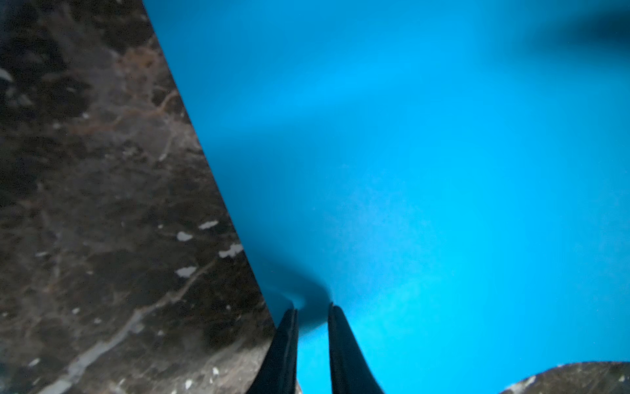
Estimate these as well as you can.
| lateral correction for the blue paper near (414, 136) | right |
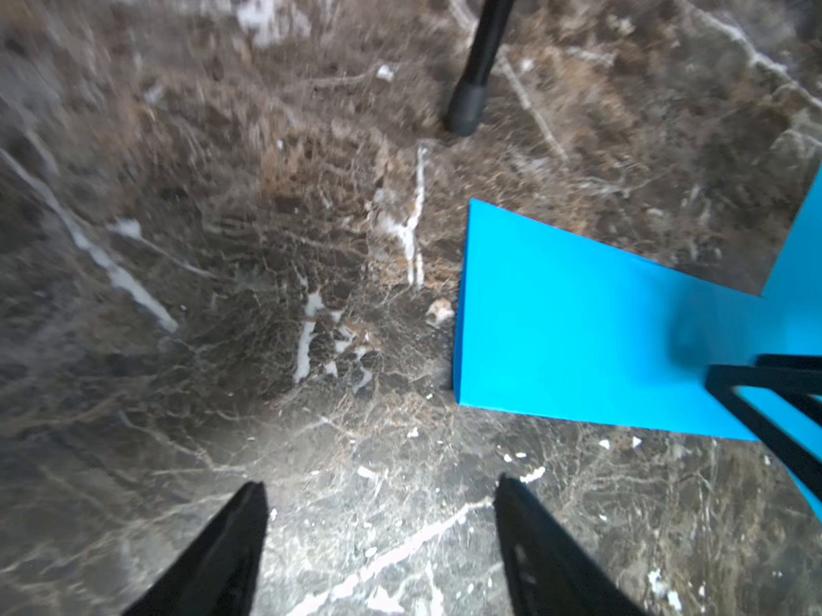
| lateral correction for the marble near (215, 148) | left |
